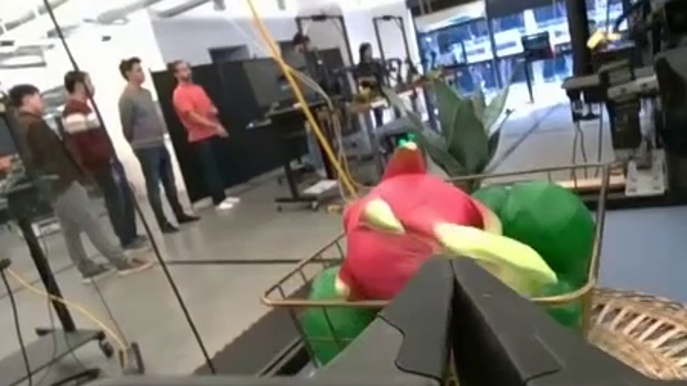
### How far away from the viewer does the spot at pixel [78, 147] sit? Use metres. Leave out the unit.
3.87

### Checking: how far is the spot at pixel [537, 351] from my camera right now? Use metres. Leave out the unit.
0.06

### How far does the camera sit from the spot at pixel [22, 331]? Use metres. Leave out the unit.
3.13

